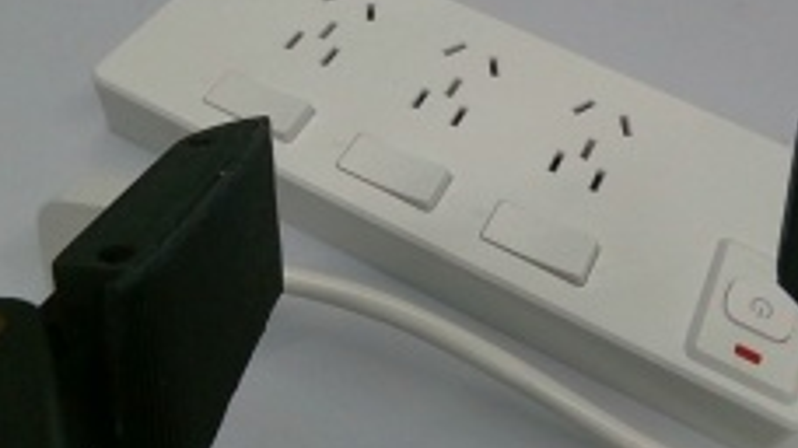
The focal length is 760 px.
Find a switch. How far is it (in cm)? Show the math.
Pixel: (404, 173)
Edges: (351, 147), (438, 191)
Size in the image = sqrt((438 - 351)^2 + (191 - 147)^2) = 97 px
True size ≈ 2.8 cm
Distance from the camera = focal length * true size / size in the image = 760 * 2.8 / 97 = 21.9 cm
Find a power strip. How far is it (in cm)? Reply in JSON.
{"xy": [516, 176], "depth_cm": 21.5}
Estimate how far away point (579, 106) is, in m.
0.23
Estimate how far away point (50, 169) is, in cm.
22.6
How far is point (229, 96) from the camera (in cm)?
21.8
